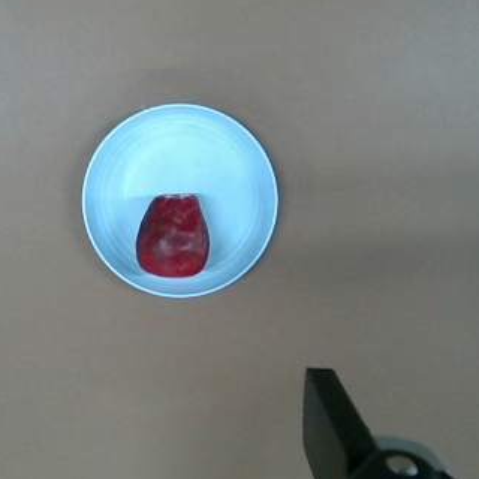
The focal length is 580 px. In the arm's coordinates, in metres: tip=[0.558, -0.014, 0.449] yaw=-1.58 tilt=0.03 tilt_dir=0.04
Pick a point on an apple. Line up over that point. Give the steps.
Apple: pixel (172, 235)
Going straight down, the gripper lands at: (160, 223)
Gap right in the picture ≈ 0.012 m
Gap up in the picture ≈ -0.011 m
Picture right, in the arm's axes = (cos(yaw), sin(yaw)) = (cos(-1.58), sin(-1.58)) = (-0.009, -1.000)
Picture up, in the arm's axes = (-sin(yaw), cos(yaw)) = (1.000, -0.009)
Move = gap right × picture right + gap up × picture up = 0.012 × (-0.009, -1.000) + (-0.011) × (1.000, -0.009) = (-0.011, -0.012) m
Target = tip + move = (0.558, -0.014) + (-0.011, -0.012) = (0.547, -0.026) m
Length of the move = √((-0.011)² + (-0.012)²) = 0.016 m
Lined up to begin with (within 0.02 m)? 0.016 < 0.02, so yes
